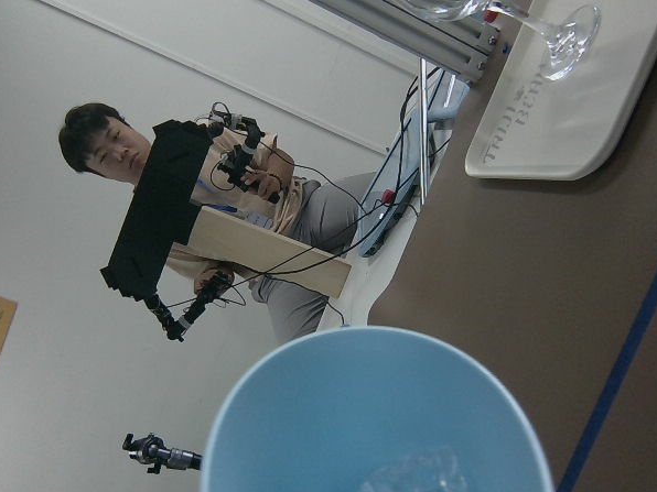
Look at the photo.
Prompt: Is the point at (344, 233) farther from the camera than the point at (331, 83), or is it the other way around?
Response: point at (331, 83)

Prompt: Is the point at (430, 110) farther from the camera than the point at (119, 18), or is it the other way around?
Response: point at (119, 18)

Prompt: Say how far the point at (430, 110) is from the point at (331, 83). Give it in feet. A rough figure will do. Digits only.
Response: 5

Prompt: Distance of the point at (53, 62) relative to the point at (344, 233), in feet? A rough figure will do. Digits only.
Response: 5

Prompt: Find the depth of the point at (157, 19). Give it in feet. A rough figure will do. Digits only.
Response: 8

Prompt: How far does the camera sit from the point at (53, 62), in feet? A rough figure will do. Digits only.
Response: 7

Prompt: What's the distance from my viewpoint to the point at (62, 40), in feet? A rough figure will do. Digits only.
Response: 7

